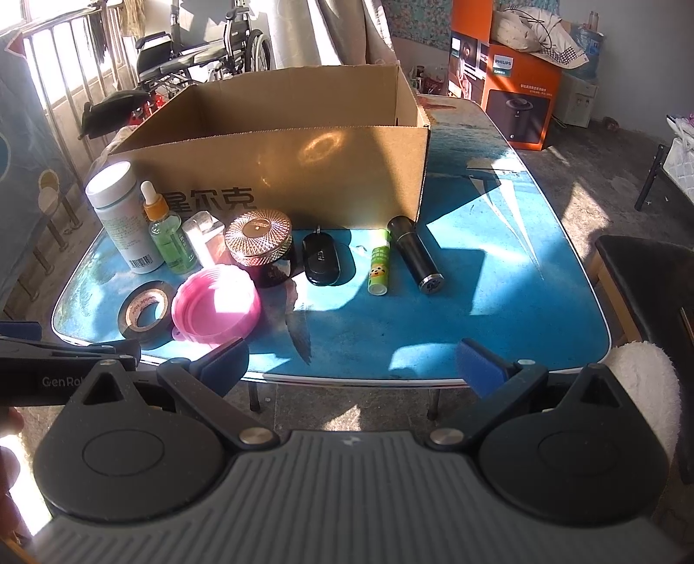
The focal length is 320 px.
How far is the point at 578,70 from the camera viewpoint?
1.471m

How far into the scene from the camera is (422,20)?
5.117ft

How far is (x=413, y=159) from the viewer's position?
266 mm

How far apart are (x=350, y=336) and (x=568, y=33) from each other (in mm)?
1703

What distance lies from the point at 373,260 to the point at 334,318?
0.062m

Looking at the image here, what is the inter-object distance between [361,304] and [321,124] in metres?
0.316

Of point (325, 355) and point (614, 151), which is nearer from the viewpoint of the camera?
point (325, 355)

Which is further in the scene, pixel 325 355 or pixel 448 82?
pixel 448 82

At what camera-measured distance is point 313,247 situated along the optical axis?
0.304m

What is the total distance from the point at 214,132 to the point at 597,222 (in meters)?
1.416

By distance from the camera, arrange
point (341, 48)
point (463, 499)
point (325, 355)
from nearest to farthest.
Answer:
point (463, 499), point (325, 355), point (341, 48)

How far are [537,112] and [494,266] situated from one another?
4.846 feet

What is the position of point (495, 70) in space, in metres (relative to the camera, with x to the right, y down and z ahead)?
(0.637, -0.866, 1.149)

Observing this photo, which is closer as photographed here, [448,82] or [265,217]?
[265,217]

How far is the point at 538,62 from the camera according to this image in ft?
3.570

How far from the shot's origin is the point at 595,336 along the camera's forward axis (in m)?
0.236

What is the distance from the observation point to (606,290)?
1.314ft

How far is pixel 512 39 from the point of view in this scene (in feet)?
3.349

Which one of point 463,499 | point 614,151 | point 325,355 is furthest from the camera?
point 614,151

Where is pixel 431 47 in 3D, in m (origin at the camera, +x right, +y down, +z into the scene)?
(0.508, -1.391, 1.690)

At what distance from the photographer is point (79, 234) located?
114.4 cm

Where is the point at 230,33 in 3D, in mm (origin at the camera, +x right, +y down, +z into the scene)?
(-537, -1039, 1108)
